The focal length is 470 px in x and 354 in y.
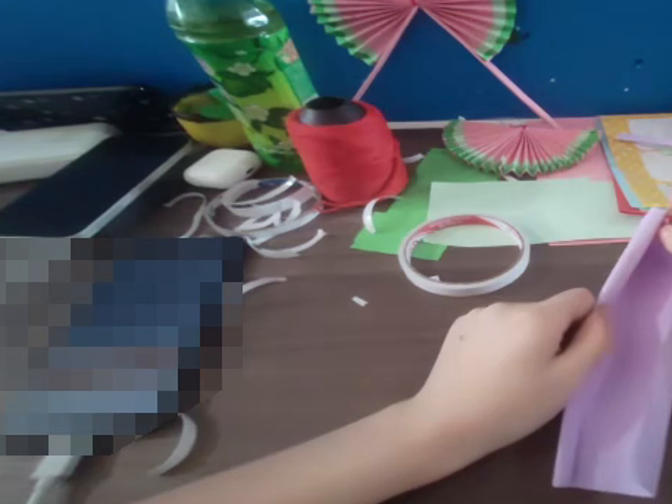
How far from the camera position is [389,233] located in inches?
13.81

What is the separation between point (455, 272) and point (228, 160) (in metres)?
0.237

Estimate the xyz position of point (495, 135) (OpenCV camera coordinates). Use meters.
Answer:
(0.130, -0.138, 0.395)

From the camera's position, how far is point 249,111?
0.388 metres

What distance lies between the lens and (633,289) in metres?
0.195

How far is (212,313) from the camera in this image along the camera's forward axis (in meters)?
0.371

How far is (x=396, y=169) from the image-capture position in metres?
0.366

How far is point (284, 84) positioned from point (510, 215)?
0.656ft

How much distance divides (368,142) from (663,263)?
0.748 feet

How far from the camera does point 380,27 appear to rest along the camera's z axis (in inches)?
14.47

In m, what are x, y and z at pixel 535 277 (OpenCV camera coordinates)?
(0.121, 0.023, 0.286)

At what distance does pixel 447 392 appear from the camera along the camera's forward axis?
0.199m

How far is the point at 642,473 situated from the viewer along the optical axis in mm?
161

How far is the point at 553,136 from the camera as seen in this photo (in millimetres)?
373

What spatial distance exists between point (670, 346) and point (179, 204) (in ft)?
1.261

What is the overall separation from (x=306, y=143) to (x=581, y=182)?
20.5 centimetres

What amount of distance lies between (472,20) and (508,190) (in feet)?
0.575

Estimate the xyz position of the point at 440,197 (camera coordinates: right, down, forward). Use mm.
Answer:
(76, -57, 371)
